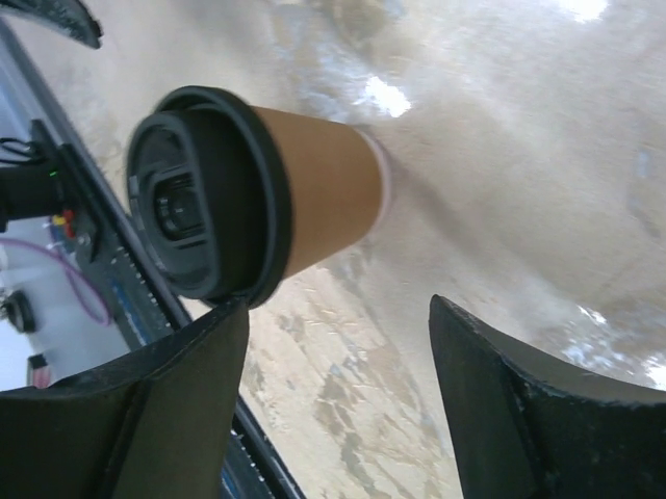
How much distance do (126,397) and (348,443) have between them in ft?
0.797

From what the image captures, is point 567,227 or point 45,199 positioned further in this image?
point 45,199

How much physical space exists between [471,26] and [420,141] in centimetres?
5.2

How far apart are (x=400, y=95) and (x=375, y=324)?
0.126 metres

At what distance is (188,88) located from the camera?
14.7 centimetres

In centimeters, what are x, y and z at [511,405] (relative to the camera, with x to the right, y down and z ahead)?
(3.2, 2.8, 7.7)

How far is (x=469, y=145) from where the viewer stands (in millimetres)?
181

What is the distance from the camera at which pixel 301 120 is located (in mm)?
173

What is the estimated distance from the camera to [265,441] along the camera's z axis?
13.86 inches

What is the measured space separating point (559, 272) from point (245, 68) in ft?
0.722

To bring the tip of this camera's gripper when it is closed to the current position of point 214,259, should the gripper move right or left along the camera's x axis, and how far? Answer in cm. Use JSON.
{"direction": "left", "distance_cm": 4.0}

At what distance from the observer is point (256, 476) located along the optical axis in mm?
367

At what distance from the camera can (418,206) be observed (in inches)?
8.03

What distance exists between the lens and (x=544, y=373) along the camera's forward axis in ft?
0.253

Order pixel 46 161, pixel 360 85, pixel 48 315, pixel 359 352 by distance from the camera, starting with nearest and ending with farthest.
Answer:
pixel 360 85 < pixel 359 352 < pixel 46 161 < pixel 48 315

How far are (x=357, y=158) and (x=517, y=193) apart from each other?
0.071 m

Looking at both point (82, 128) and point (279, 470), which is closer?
point (279, 470)

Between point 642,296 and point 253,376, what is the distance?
0.279 meters

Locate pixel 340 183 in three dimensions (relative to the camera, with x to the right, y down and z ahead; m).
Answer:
(0.000, -0.030, 0.171)

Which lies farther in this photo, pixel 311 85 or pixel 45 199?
pixel 45 199

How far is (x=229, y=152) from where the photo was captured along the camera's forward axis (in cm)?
13.5

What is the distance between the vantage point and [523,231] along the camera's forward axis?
0.174m

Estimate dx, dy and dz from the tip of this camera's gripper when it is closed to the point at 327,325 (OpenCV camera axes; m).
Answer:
(-0.008, 0.028, 0.118)

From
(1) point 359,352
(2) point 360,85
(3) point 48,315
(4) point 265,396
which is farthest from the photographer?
(3) point 48,315

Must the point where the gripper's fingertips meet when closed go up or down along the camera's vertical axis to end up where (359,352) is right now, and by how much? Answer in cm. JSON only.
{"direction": "down", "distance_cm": 4.2}

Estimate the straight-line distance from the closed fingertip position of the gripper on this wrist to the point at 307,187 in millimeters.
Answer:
44

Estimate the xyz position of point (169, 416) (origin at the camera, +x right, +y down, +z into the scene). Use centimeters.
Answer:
(-3.5, 3.2, 8.2)
